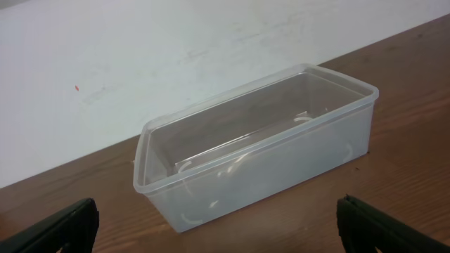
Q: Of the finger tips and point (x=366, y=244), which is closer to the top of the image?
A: The finger tips
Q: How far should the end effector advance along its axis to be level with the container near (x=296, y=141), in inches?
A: About 6.6 in
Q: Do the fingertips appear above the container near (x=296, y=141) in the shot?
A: No
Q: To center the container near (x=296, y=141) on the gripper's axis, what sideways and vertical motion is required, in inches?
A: Right 3.3 in and down 2.4 in
